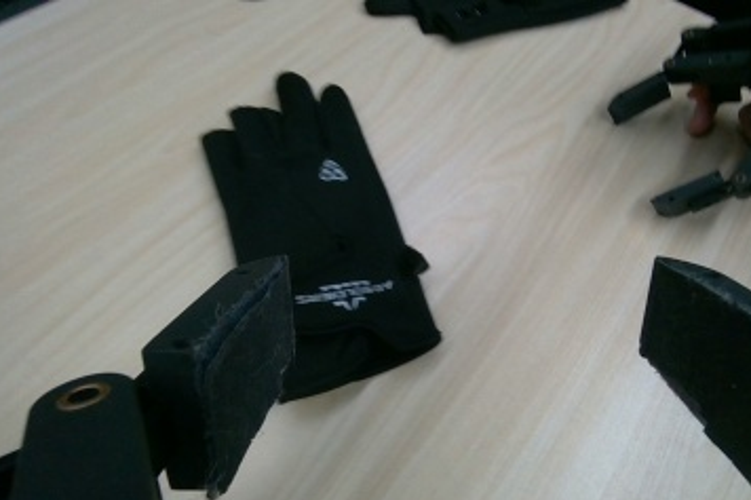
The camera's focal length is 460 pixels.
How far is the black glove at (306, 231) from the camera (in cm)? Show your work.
Real span: about 8.9 cm
Opposite edges: (237, 254), (392, 204)
Span in pixels = sqrt((392 - 237)^2 + (254 - 204)^2) = 163 px
Depth = focal length * real span / span in pixels = 460 * 8.9 / 163 = 25.1 cm
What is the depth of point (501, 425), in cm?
22.5
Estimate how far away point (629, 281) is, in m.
0.27
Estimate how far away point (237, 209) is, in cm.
24.7
